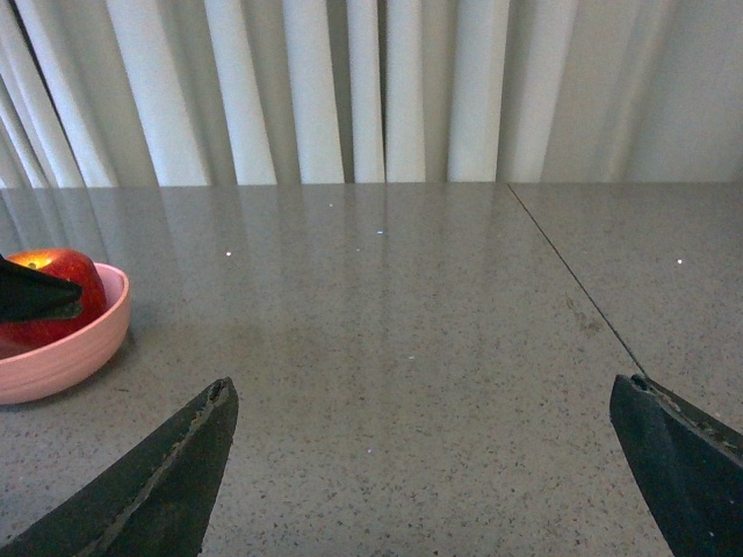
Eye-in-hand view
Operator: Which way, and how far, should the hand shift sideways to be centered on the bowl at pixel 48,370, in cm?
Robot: Roughly 21.4 centimetres to the left.
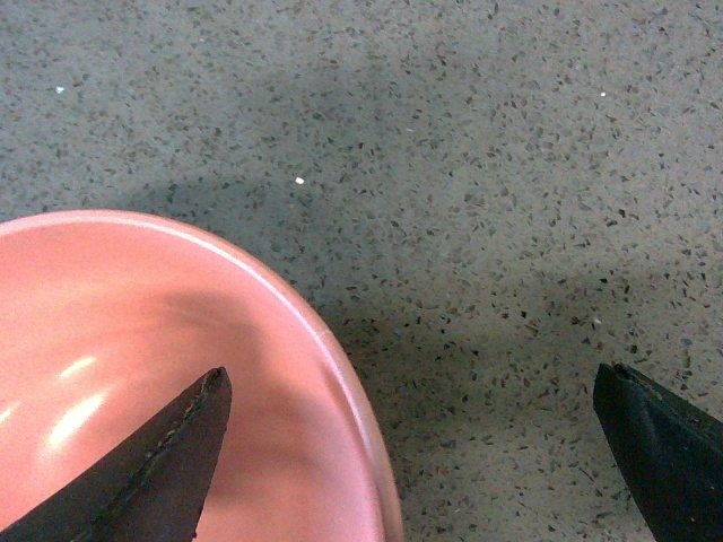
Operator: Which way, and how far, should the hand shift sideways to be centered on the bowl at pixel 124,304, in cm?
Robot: Roughly 7.1 centimetres to the left.
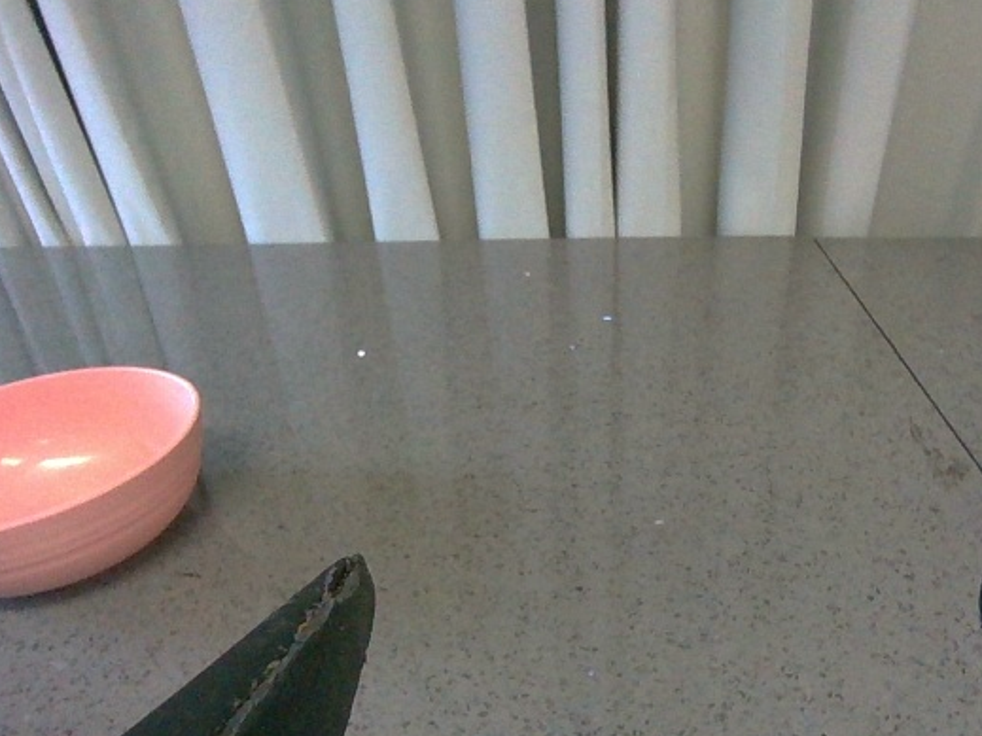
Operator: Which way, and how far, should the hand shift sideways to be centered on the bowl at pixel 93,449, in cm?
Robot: Roughly 26.5 centimetres to the left.
